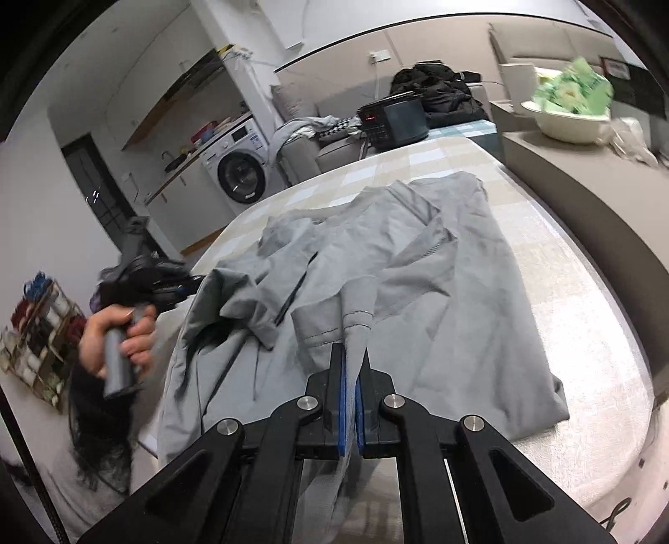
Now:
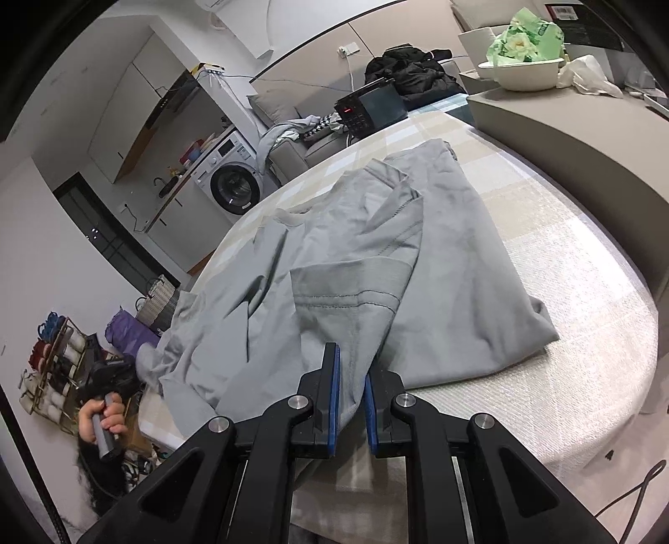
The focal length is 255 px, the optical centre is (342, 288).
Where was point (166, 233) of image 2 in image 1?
[165, 210]
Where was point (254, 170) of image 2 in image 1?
[264, 161]
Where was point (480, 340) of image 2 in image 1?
[498, 410]
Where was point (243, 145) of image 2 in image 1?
[257, 134]
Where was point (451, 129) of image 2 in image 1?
[479, 162]
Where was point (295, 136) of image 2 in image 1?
[311, 134]
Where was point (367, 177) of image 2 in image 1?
[390, 199]
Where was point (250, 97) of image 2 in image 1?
[272, 87]
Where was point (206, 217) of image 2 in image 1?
[208, 200]
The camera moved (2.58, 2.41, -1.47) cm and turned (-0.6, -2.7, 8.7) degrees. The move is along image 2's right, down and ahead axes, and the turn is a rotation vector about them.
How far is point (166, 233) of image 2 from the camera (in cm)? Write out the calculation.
In image 1: (165, 210)
Lens distortion: too large to triangulate
Depth: about 234.4 cm
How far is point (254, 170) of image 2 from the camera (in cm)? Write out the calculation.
In image 1: (264, 161)
Lens distortion: too large to triangulate
Depth: about 175.5 cm
